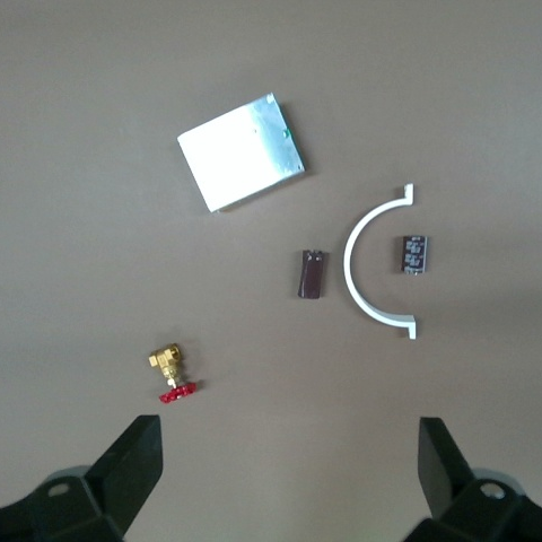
- Tell me the along-axis distance from the gripper's tips to the silver metal plate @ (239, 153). No need to be exact.
- 39 cm
- how much do i slide the jaws over and up or down so they're lined up on the silver metal plate
No need to be exact.
- 9 cm left, then 18 cm up
